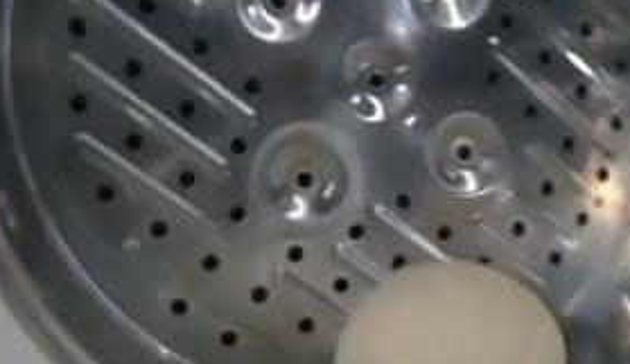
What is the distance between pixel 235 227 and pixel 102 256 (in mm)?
54

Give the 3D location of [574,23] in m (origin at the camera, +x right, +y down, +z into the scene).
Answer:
(0.119, -0.073, 0.332)

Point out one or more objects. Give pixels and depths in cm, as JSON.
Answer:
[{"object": "steamer", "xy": [369, 87], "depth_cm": 32.2}]

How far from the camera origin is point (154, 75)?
1.011 ft

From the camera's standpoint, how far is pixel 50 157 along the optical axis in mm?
304

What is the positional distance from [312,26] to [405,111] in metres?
0.053

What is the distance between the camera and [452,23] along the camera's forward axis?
32.4cm

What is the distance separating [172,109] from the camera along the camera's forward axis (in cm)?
31.1

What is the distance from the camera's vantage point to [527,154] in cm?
33.6

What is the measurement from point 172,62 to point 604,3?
0.194m

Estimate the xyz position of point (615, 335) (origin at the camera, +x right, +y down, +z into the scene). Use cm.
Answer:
(12.7, 6.5, 29.8)

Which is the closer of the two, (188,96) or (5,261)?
(5,261)

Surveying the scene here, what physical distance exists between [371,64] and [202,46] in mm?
70

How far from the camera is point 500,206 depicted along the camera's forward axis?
33.7 centimetres

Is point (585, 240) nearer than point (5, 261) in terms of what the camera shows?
No

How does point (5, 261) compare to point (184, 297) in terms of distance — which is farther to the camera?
point (184, 297)

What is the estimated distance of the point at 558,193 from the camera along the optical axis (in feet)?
1.113

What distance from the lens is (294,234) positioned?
1.068 feet
